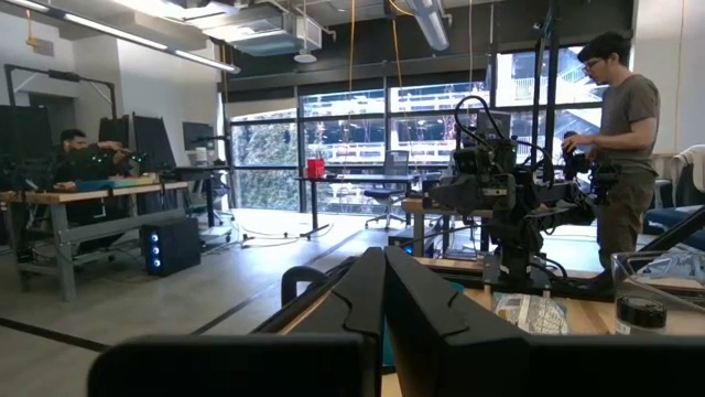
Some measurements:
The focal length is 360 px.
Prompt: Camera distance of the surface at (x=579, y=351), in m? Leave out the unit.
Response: 0.035

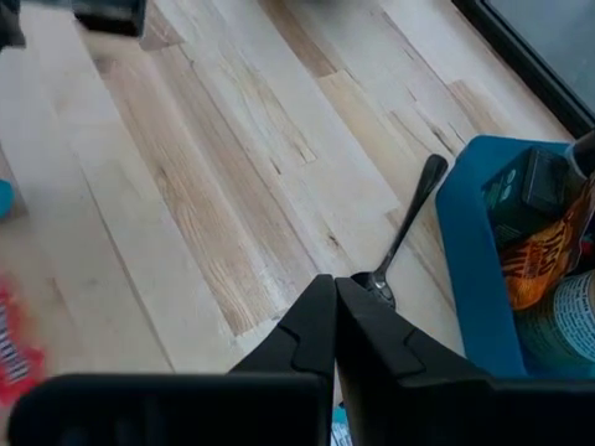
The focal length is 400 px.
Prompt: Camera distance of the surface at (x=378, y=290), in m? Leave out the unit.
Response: 0.295

